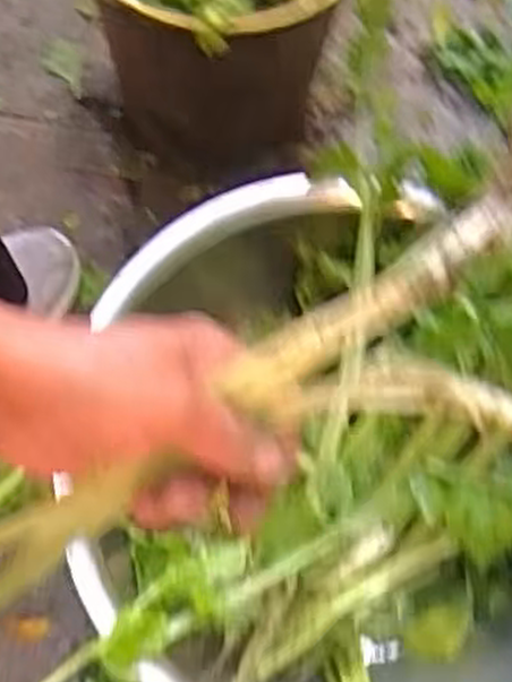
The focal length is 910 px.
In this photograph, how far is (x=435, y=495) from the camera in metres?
0.697

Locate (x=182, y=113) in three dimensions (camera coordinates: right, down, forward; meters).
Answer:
(-0.066, -0.205, 0.798)

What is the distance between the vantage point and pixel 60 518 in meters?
0.394

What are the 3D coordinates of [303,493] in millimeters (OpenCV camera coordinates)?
(34, 111, 692)

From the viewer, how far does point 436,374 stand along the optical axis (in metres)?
0.364

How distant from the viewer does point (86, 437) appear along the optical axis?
1.113ft

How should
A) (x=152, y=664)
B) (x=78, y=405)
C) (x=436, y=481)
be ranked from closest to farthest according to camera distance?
(x=78, y=405)
(x=152, y=664)
(x=436, y=481)

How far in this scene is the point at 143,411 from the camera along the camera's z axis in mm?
337

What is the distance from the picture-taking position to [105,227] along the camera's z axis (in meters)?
0.852

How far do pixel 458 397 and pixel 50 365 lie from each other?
6.17 inches

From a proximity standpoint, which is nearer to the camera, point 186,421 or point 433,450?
point 186,421

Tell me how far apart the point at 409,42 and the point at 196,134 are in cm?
27.1

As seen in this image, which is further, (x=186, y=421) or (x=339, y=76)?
(x=339, y=76)

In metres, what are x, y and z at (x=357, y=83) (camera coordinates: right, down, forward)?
(0.087, -0.220, 0.754)

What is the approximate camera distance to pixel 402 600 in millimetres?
740

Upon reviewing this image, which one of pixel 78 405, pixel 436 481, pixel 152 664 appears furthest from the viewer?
pixel 436 481

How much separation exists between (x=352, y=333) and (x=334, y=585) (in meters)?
0.392

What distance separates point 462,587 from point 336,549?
12.5 centimetres

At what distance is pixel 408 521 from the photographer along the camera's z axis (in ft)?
2.265

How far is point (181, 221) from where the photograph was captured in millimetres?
710

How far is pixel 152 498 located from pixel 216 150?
539 mm

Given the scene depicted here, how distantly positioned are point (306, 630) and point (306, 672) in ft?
0.134

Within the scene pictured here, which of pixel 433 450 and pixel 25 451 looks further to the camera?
pixel 433 450
